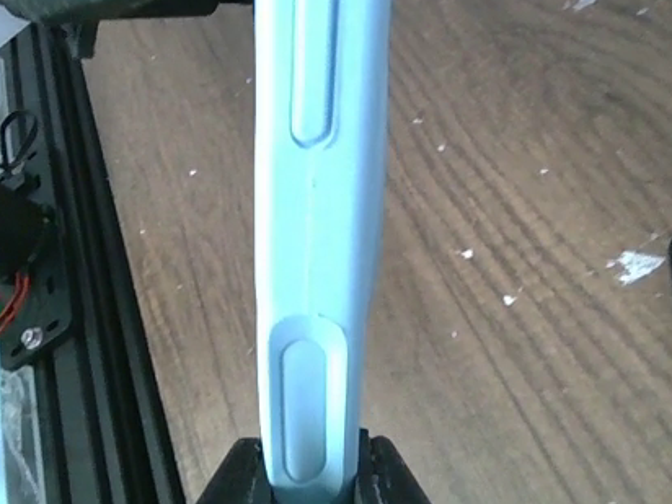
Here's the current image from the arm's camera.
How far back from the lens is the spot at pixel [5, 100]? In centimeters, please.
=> 61.1
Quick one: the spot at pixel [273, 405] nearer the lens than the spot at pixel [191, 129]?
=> Yep.
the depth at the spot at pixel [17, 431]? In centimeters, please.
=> 40.9
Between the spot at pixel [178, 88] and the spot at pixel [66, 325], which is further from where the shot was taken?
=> spot at pixel [178, 88]
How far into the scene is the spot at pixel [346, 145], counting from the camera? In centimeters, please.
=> 6.3
